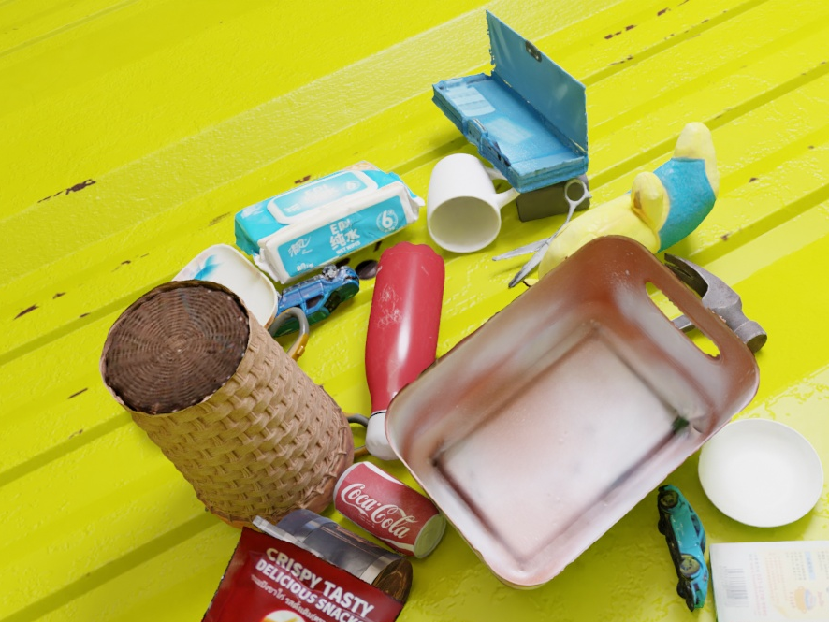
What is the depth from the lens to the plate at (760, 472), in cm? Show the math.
Edge pixels: (698, 472), (824, 472)
Physical size parallel to the image plane ≈ 11.0 cm
Size in pixels = 824 - 698 = 126 px
Focal length ≈ 860 px
Distance from the camera = focal length * physical size / size in pixels = 860 * 11.0 / 126 = 75.1 cm
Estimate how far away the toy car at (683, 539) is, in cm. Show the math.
Edge pixels: (664, 485), (702, 608)
Physical size parallel to the image plane ≈ 10.7 cm
Size in pixels = sqrt((702 - 664)^2 + (608 - 485)^2) = 129 px
Distance from the camera = focal length * physical size / size in pixels = 860 * 10.7 / 129 = 71.3 cm
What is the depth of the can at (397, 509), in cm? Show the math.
Edge pixels: (340, 477), (440, 542)
Physical size parallel to the image plane ≈ 10.7 cm
Size in pixels = sqrt((440 - 340)^2 + (542 - 477)^2) = 119 px
Distance from the camera = focal length * physical size / size in pixels = 860 * 10.7 / 119 = 77.3 cm
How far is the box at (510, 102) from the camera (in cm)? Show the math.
Edge pixels: (464, 76), (585, 173)
Physical size parallel to the image plane ≈ 17.4 cm
Size in pixels = sqrt((585 - 464)^2 + (173 - 76)^2) = 155 px
Distance from the camera = focal length * physical size / size in pixels = 860 * 17.4 / 155 = 96.5 cm
